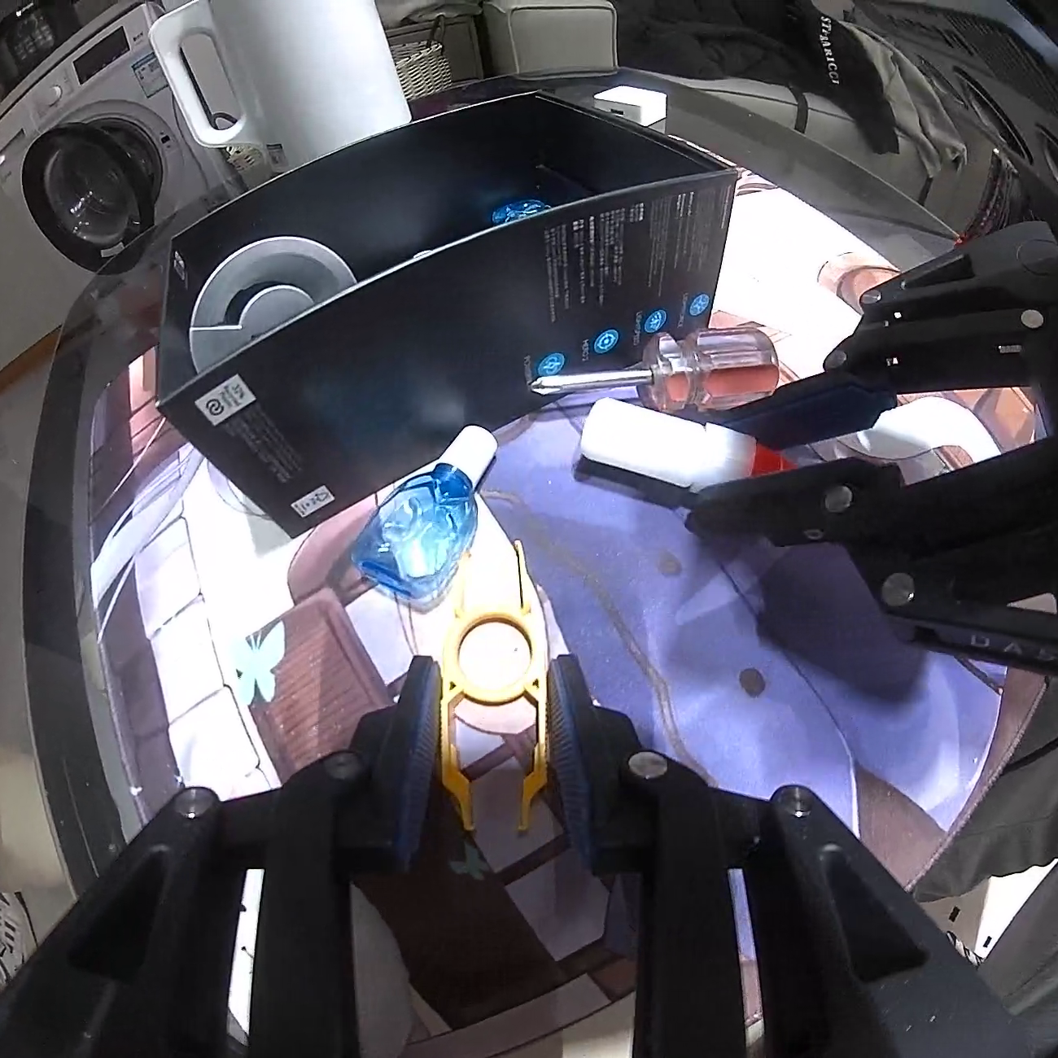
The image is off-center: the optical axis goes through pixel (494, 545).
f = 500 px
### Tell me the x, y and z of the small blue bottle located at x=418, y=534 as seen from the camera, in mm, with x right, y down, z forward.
(-21, -2, 135)

